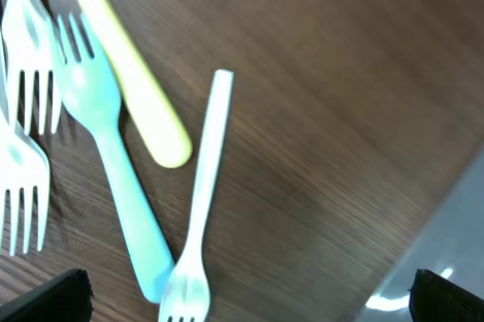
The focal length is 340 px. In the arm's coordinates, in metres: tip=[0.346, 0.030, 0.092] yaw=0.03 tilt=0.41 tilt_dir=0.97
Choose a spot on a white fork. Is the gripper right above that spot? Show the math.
White fork: pixel (186, 296)
Where the gripper would land: (207, 205)
Offset right in the image ≈ -0.013 m
Offset up in the image ≈ -0.049 m
Image right, in the arm's axes = (cos(yaw), sin(yaw)) = (cos(0.03), sin(0.03)) = (1.000, 0.030)
Image up, in the arm's axes = (-sin(yaw), cos(yaw)) = (-0.030, 1.000)
Move = offset right × image right + offset up × image up = -0.013 × (1.000, 0.030) + (-0.049) × (-0.030, 1.000) = (-0.012, -0.049) m
Target = tip + move = (0.346, 0.030) + (-0.012, -0.049) = (0.334, -0.019) m
Length of the move = √((-0.012)² + (-0.049)²) = 0.050 m
Lined up (within 0.02 m)? 0.050 ≥ 0.02, so no
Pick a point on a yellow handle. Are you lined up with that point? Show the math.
Yellow handle: pixel (161, 129)
Where the gripper would land: (207, 205)
Offset right in the image ≈ -0.024 m
Offset up in the image ≈ 0.043 m
Image right, in the arm's axes = (cos(yaw), sin(yaw)) = (cos(0.03), sin(0.03)) = (1.000, 0.030)
Image up, in the arm's axes = (-sin(yaw), cos(yaw)) = (-0.030, 1.000)
Move = offset right × image right + offset up × image up = -0.024 × (1.000, 0.030) + 0.043 × (-0.030, 1.000) = (-0.025, 0.042) m
Target = tip + move = (0.346, 0.030) + (-0.025, 0.042) = (0.321, 0.072) m
Length of the move = √((-0.025)² + 0.042²) = 0.049 m
Lined up (within 0.02 m)? 0.049 ≥ 0.02, so no
